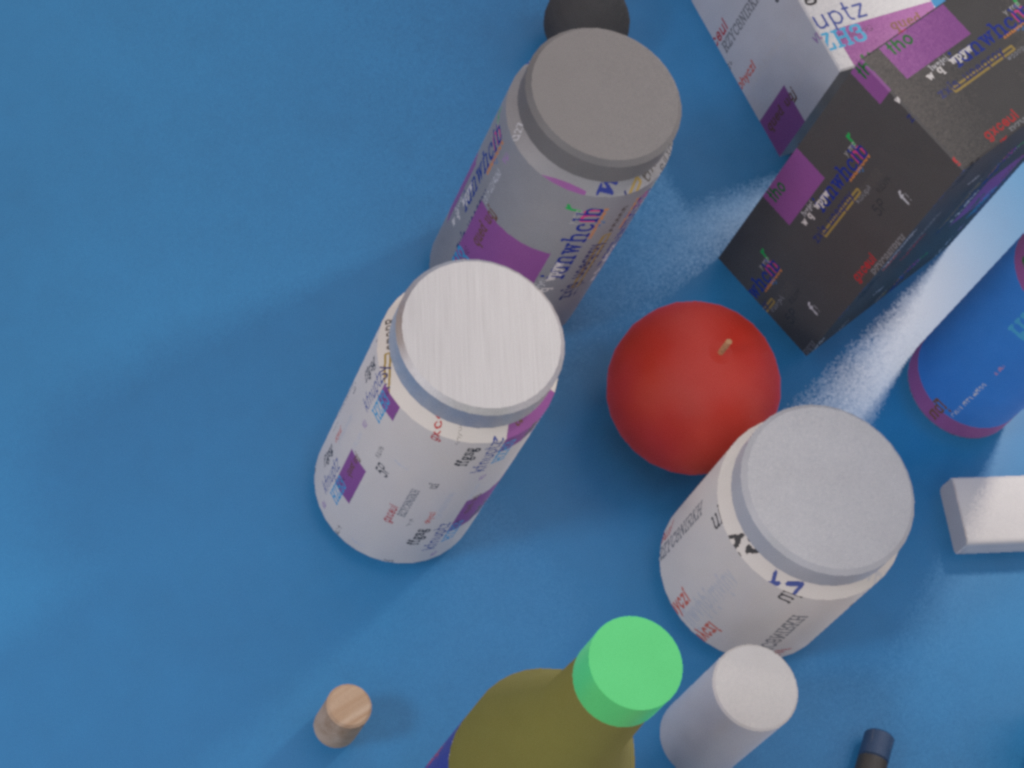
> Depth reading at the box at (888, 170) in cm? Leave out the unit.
94.9
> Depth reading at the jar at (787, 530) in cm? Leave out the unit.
90.4
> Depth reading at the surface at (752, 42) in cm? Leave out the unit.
109.4
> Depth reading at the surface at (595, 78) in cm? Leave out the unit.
90.4
